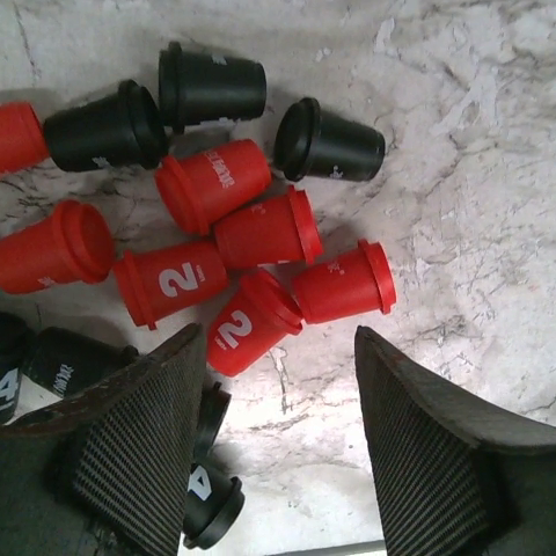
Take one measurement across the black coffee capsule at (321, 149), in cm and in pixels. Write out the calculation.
Actual span ≈ 4.7 cm
Endpoints: (279, 128), (373, 175)
Span in pixels = sqrt((373 - 279)^2 + (175 - 128)^2) = 105 px
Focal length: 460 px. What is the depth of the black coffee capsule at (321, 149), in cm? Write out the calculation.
Depth = focal length * actual span / span in pixels = 460 * 4.7 / 105 = 20.6 cm
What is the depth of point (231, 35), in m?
0.21
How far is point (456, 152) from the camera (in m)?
0.23
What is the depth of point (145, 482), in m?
0.09
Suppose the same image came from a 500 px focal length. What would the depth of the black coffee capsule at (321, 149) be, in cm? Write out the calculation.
Depth = focal length * actual span / span in pixels = 500 * 4.7 / 105 = 22.4 cm
